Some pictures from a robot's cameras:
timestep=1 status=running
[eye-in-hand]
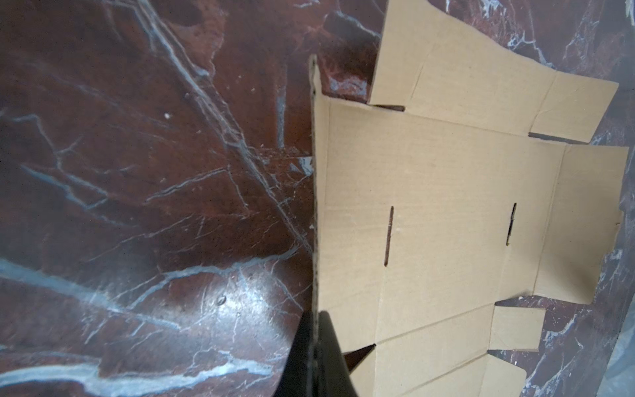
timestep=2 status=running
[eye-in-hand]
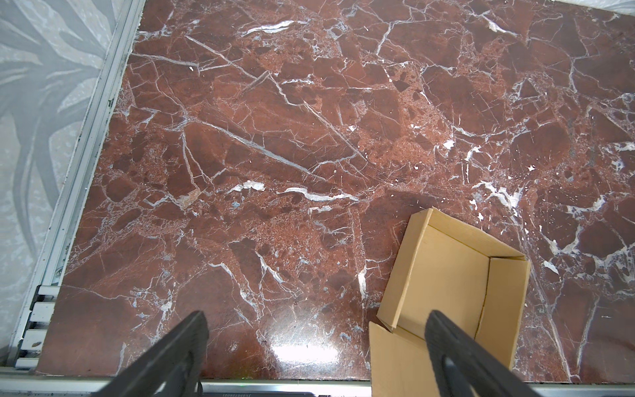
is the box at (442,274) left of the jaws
no

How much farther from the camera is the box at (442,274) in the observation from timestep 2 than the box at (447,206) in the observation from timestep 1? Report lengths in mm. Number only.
172

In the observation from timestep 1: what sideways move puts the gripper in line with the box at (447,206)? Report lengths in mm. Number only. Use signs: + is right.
99

